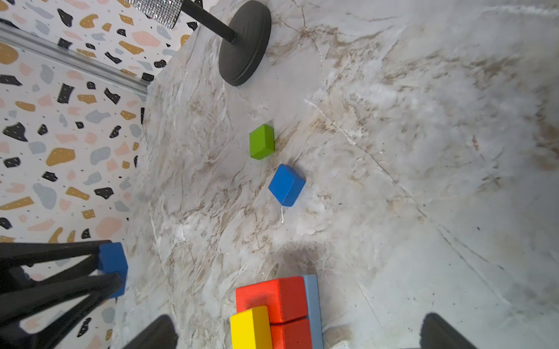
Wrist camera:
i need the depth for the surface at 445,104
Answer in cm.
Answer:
16.6 centimeters
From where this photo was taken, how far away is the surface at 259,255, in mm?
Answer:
284 millimeters
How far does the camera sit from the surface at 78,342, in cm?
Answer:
67.6 centimeters
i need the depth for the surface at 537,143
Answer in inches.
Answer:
5.0 inches
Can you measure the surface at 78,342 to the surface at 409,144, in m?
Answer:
0.894 meters
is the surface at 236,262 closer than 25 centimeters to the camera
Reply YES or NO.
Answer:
NO
